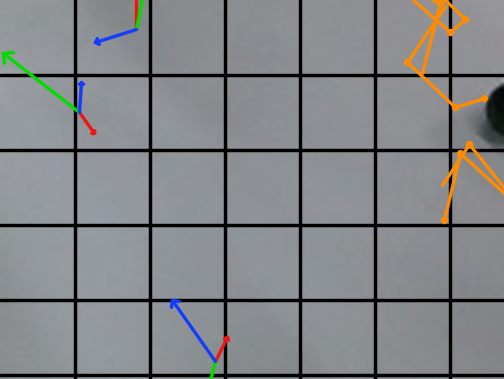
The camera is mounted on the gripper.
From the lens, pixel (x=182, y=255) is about 0.22 m away.
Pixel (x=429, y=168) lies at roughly 0.24 m from the camera.
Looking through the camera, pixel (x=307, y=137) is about 0.25 m away.
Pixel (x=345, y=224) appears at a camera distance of 0.23 m.
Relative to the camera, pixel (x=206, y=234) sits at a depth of 0.22 m.
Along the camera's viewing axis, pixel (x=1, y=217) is 0.22 m out.
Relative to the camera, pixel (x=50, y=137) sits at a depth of 0.24 m.
